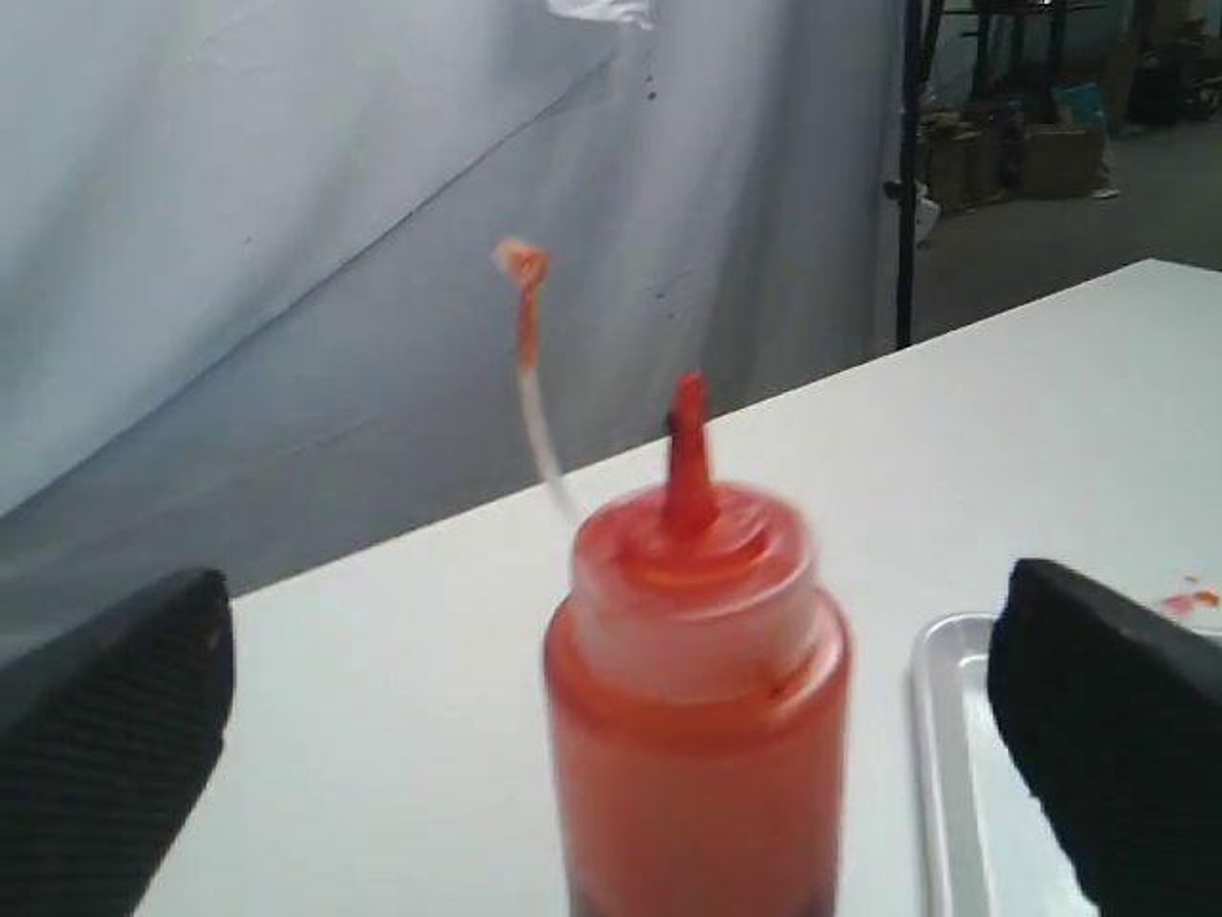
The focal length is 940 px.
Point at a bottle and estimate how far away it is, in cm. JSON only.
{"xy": [697, 650], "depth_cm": 18.3}
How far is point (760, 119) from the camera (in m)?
1.287
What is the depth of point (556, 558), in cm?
51.2
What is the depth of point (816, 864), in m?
0.211
